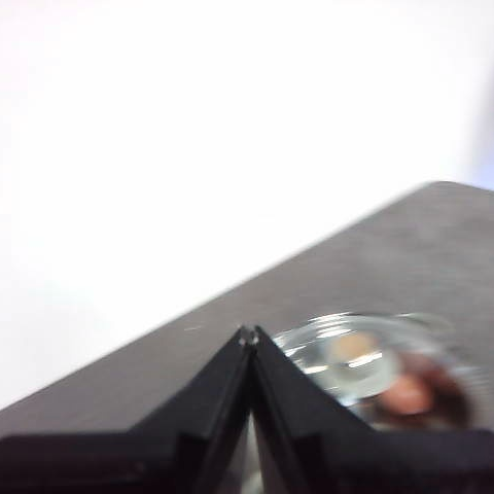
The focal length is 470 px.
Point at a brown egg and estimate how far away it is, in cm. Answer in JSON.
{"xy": [410, 396], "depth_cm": 51.0}
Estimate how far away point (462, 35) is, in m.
1.02
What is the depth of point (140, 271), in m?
0.79
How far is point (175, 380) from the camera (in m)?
0.70
